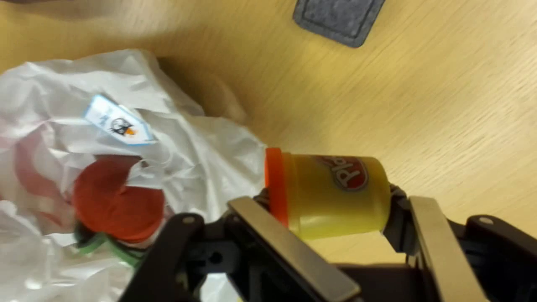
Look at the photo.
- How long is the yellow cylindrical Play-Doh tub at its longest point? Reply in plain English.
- It's about 0.053 meters long.
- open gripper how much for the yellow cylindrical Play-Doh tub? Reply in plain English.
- Close to 0.036 meters.
